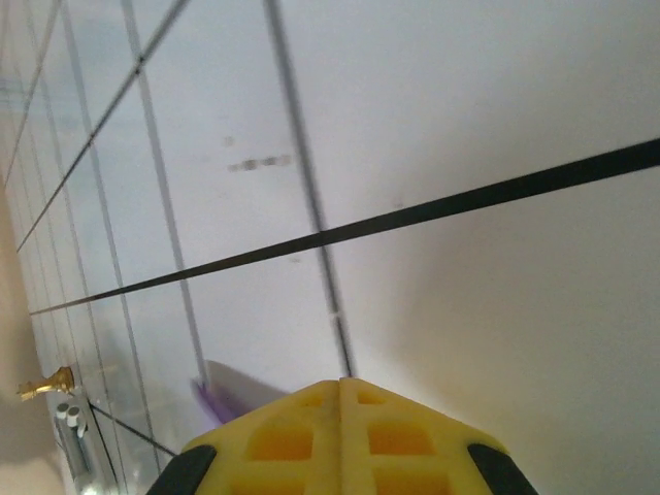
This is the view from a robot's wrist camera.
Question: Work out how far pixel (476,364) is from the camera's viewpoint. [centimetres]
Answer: Roughly 8.6 cm

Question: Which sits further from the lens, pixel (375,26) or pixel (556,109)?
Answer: Pixel (375,26)

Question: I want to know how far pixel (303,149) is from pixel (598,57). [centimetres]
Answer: Roughly 7.2 cm

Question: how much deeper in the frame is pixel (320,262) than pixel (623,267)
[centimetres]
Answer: Roughly 5.3 cm

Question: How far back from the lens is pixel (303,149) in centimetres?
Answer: Roughly 11.5 cm

